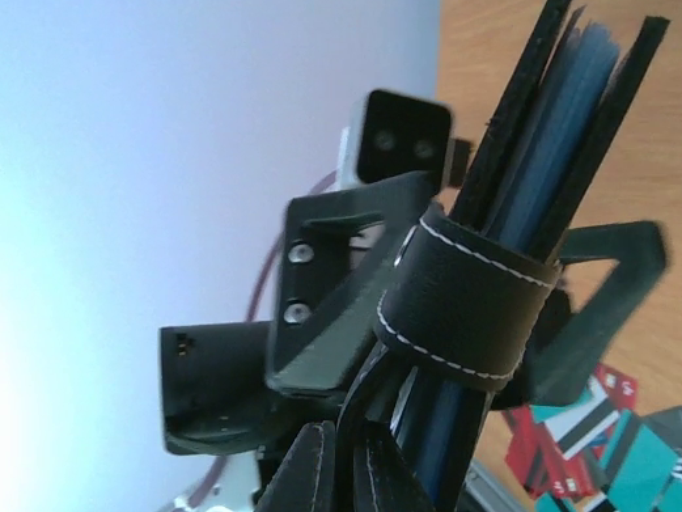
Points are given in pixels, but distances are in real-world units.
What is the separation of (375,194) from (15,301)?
26.37 inches

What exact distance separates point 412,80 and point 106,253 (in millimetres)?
496

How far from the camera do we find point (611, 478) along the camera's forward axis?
42.8 cm

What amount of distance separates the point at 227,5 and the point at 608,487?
0.69 m

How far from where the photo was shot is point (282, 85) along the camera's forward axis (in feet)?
2.33

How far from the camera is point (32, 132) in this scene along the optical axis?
623 mm

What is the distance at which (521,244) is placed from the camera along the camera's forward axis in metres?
0.08

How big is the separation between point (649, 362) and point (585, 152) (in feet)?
1.26

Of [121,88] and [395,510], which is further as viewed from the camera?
[121,88]

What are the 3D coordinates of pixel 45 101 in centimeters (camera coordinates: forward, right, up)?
(62.3, -35.9, 18.8)

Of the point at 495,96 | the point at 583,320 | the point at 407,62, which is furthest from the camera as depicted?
the point at 407,62

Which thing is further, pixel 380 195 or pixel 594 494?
pixel 594 494

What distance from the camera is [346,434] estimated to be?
0.08 metres

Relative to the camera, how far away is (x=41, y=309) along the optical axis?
664 mm

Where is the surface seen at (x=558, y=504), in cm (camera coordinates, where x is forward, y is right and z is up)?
(49.3, 21.2, -24.2)

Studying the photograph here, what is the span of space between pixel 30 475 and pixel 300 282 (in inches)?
28.92

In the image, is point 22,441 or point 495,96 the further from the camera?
point 22,441

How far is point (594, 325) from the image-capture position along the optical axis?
0.500 feet

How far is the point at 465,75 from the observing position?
625mm

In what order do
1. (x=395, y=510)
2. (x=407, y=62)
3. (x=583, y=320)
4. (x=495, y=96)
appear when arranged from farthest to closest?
1. (x=407, y=62)
2. (x=495, y=96)
3. (x=583, y=320)
4. (x=395, y=510)

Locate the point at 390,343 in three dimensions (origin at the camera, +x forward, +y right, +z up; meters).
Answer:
(0.082, 0.008, -0.014)

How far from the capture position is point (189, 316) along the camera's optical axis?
0.73m

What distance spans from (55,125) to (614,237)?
2.179ft
